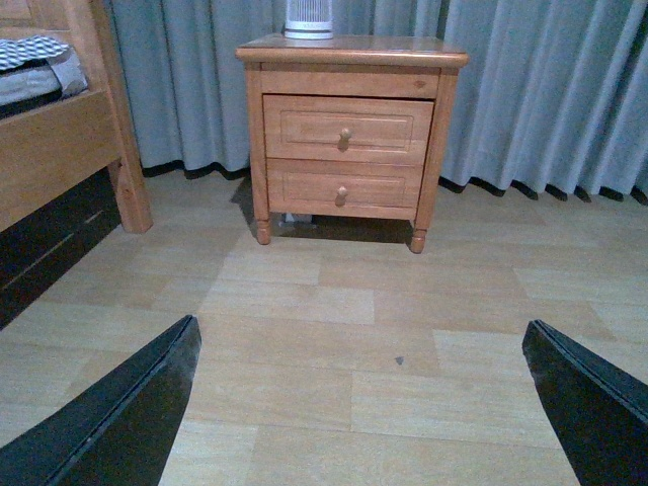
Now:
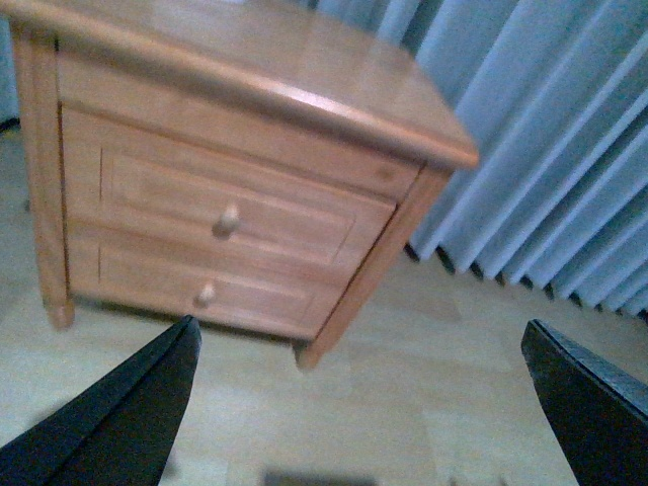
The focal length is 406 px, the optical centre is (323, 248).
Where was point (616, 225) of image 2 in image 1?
out of view
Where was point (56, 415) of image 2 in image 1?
on the gripper
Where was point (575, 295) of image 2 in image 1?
out of view
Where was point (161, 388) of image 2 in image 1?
on the gripper
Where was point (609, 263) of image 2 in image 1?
out of view
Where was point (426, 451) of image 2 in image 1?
hidden
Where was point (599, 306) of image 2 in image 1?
out of view
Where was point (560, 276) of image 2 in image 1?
out of view
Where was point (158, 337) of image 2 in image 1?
on the gripper
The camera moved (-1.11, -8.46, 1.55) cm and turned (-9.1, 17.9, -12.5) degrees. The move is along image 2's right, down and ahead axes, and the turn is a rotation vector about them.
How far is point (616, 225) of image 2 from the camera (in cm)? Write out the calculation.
Same point in image 1: out of view, so can't triangulate
Estimated depth ≈ 103.1 cm
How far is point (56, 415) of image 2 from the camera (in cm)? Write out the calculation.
Same point in image 1: it moves with the camera, so can't triangulate
Estimated depth ≈ 6.7 cm
